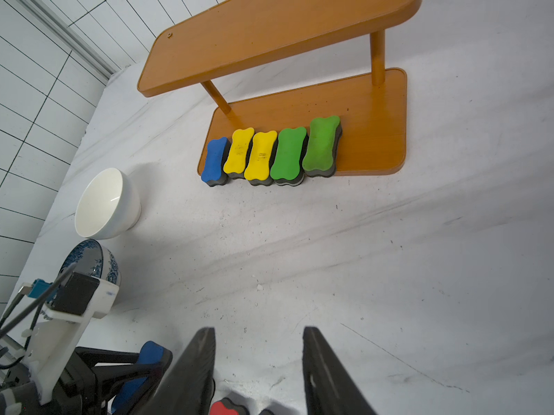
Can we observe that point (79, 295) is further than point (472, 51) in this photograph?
No

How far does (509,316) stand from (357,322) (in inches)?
4.48

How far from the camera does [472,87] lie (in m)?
0.276

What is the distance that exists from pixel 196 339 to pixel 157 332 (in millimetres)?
292

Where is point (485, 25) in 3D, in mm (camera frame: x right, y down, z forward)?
(244, -200, 297)

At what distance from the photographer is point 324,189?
297 millimetres

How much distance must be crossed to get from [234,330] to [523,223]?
0.295 m

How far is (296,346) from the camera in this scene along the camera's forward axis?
0.245m

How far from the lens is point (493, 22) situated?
29.4cm

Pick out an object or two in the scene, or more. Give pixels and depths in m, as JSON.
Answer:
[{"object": "whiteboard erasers", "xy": [288, 155], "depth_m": 0.298}, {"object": "white bowl", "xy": [104, 205], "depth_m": 0.404}, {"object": "shelf", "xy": [373, 118], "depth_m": 0.296}]

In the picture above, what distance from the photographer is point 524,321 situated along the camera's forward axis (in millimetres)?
198

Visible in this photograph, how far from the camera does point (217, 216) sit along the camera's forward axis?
344 millimetres

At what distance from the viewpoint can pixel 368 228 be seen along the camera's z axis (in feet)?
0.860

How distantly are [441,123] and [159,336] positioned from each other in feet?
1.402

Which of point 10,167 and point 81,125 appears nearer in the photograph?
point 10,167

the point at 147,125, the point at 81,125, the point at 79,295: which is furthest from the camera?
the point at 81,125

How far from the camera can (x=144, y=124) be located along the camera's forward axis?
519mm

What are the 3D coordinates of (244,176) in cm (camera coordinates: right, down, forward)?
(-4.7, -4.1, 32.6)
